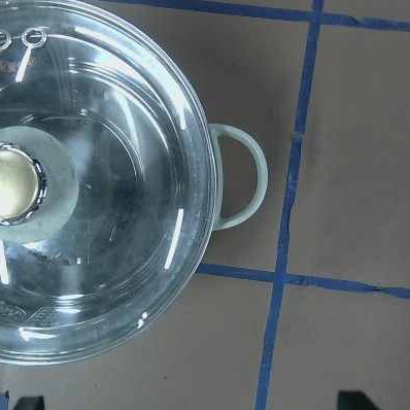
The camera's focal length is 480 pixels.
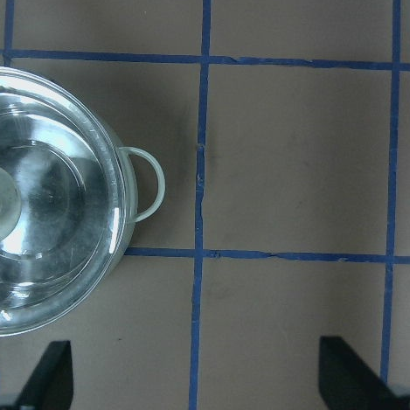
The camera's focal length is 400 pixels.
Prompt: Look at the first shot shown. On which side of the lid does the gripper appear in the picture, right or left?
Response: right

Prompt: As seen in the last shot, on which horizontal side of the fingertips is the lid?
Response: left

